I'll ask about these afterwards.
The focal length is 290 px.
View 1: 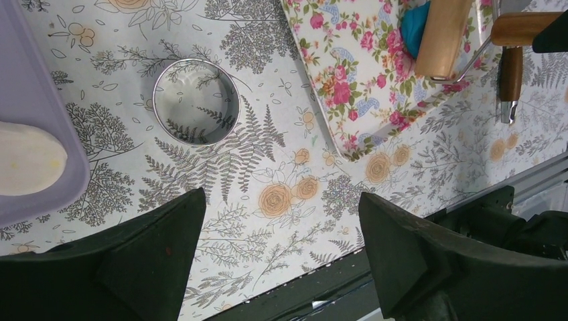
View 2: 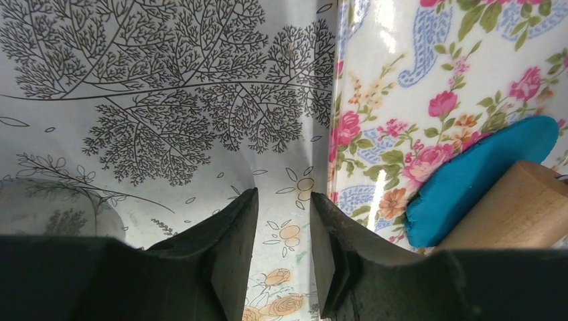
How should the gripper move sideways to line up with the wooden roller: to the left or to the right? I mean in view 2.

right

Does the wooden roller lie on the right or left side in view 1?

right

